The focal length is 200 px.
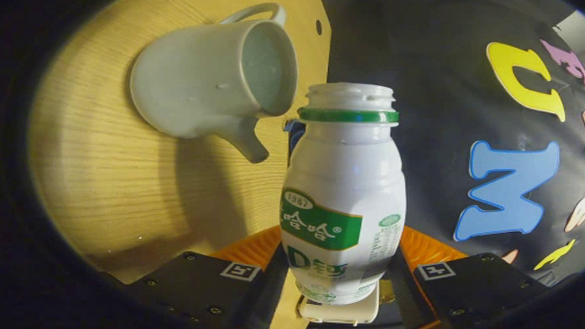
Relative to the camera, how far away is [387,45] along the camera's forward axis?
425 millimetres

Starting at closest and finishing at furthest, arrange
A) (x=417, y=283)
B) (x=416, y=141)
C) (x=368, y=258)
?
(x=417, y=283)
(x=368, y=258)
(x=416, y=141)

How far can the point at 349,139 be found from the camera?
0.239 feet

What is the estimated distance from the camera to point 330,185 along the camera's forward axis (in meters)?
0.075

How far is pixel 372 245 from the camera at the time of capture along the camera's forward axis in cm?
8.0

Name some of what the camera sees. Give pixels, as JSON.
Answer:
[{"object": "teapot", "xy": [202, 85]}, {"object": "water bottle", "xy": [344, 183]}, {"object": "table", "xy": [117, 170]}]

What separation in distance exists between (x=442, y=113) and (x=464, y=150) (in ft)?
0.406

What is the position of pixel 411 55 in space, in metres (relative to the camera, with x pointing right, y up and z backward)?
(0.325, 0.361, -0.399)

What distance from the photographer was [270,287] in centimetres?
8.1

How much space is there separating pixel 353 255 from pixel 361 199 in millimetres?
35

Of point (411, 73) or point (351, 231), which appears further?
point (411, 73)

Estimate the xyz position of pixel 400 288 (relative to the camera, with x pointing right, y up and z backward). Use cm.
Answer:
(5.2, -7.6, -7.0)

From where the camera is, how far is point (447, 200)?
14.51 inches

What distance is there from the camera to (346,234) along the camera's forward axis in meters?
0.075

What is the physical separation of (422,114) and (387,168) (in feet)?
1.456

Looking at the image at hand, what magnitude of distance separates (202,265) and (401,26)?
28.46 inches

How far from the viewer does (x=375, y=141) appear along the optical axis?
73 mm

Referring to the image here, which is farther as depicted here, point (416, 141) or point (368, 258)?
point (416, 141)
